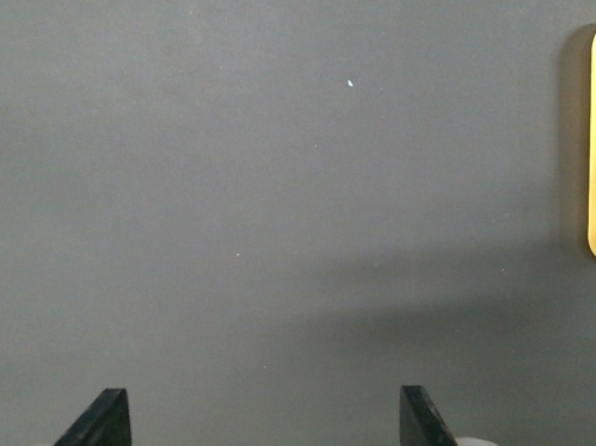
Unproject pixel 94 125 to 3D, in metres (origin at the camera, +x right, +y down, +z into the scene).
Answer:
(-0.222, -0.106, 0.507)

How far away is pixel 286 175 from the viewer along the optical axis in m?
0.52

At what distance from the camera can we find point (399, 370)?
556mm

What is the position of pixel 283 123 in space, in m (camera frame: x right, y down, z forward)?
(-0.016, -0.107, 0.505)

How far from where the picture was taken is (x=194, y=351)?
1.817 ft

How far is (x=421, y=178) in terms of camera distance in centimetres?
51.5

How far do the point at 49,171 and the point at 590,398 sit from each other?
27.50 inches

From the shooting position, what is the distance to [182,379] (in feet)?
1.84

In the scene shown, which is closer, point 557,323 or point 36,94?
point 36,94

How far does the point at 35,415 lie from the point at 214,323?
0.873ft

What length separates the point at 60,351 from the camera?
21.84 inches

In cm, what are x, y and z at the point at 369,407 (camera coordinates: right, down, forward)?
(8.9, 23.0, 56.6)

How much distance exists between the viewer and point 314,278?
536 millimetres

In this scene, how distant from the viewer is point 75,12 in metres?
0.49

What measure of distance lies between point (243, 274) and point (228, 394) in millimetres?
156

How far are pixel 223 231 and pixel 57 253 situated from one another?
0.20 metres

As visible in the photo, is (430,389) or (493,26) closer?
(493,26)

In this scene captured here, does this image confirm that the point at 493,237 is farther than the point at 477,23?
Yes

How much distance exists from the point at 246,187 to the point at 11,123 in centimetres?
26.7

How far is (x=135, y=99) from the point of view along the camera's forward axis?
0.50 metres

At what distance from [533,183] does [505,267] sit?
0.328ft
